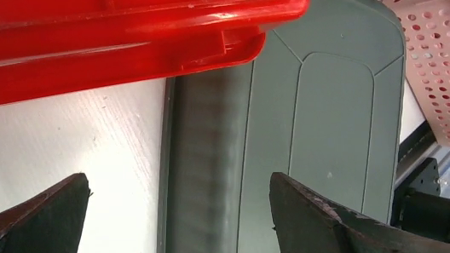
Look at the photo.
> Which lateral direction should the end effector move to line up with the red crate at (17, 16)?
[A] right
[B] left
[B]
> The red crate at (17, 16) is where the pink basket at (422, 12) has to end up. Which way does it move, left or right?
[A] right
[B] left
[B]
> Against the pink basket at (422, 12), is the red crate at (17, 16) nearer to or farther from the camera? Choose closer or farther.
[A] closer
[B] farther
[A]
